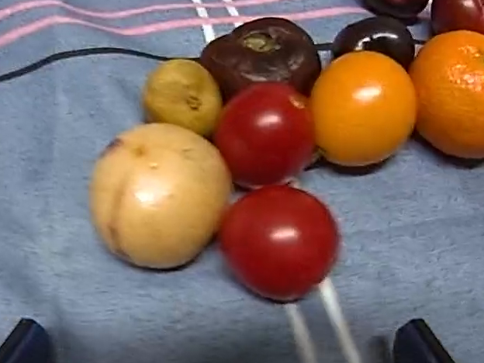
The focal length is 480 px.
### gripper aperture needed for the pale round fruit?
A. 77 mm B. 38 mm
B

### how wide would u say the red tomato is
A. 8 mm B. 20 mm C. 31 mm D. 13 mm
C

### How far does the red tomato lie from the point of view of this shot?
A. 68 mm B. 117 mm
B

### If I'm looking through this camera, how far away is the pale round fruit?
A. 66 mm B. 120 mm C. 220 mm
B

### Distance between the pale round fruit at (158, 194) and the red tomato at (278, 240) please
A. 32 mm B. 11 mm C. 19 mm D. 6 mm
A

